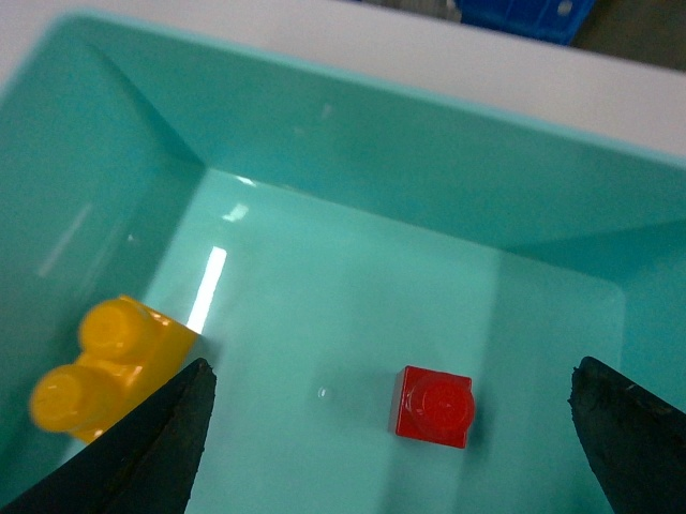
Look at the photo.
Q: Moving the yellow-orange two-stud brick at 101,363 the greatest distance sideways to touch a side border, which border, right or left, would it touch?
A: Right.
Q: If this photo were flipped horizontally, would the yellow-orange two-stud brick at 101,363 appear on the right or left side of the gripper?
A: Right.
